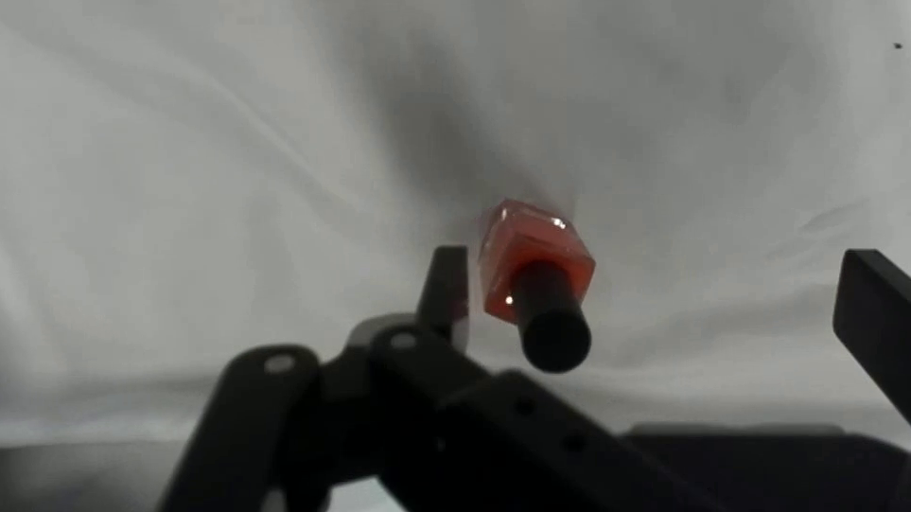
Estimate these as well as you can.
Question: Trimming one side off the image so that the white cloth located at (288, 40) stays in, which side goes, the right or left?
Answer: Right

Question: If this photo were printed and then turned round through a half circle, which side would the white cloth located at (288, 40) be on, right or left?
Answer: Right

